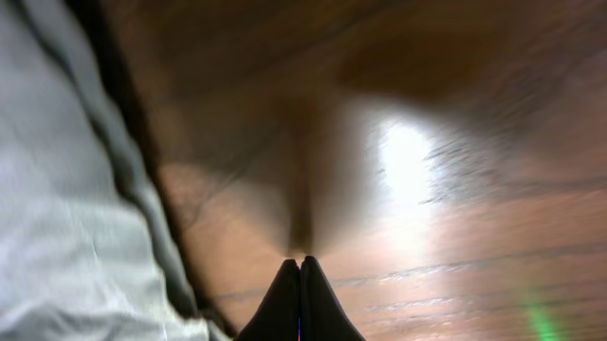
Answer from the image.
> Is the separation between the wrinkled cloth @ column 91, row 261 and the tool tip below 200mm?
Yes
